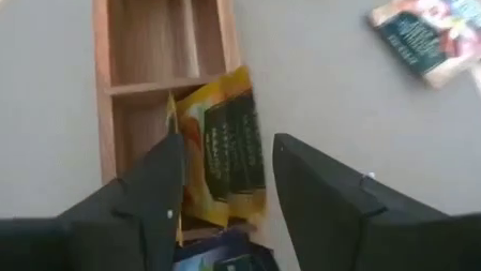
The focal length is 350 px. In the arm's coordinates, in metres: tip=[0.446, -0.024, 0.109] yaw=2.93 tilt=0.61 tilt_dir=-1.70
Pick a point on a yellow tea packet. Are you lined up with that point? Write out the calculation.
Yellow tea packet: at (223, 151)
Spot straight below the gripper: (228, 156)
Gap right in the image ≈ -0.001 m
Gap up in the image ≈ 0.002 m
Image right, in the arm's axes = (cos(yaw), sin(yaw)) = (cos(2.93), sin(2.93)) = (-0.978, 0.210)
Image up, in the arm's axes = (-sin(yaw), cos(yaw)) = (-0.210, -0.978)
Move = gap right * image right + gap up * image up = -0.001 * (-0.978, 0.210) + 0.002 * (-0.210, -0.978) = (0.001, -0.002) m
Goal = tip + move = (0.446, -0.024) + (0.001, -0.002) = (0.447, -0.026) m
Length of the move = sqrt(0.001^2 + (-0.002)^2) = 0.002 m
Lined up (within 0.02 m)? 0.002 < 0.02, so yes
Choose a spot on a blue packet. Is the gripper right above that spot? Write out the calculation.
Blue packet: at (218, 264)
Spot straight below the gripper: (228, 156)
Gap right in the image ≈ -0.004 m
Gap up in the image ≈ -0.047 m
Image right, in the arm's axes = (cos(yaw), sin(yaw)) = (cos(2.93), sin(2.93)) = (-0.978, 0.210)
Image up, in the arm's axes = (-sin(yaw), cos(yaw)) = (-0.210, -0.978)
Move = gap right * image right + gap up * image up = -0.004 * (-0.978, 0.210) + (-0.047) * (-0.210, -0.978) = (0.014, 0.045) m
Goal = tip + move = (0.446, -0.024) + (0.014, 0.045) = (0.460, 0.021) m
Length of the move = sqrt(0.014^2 + 0.045^2) = 0.047 m
Lined up (within 0.02 m)? 0.047 >= 0.02, so no
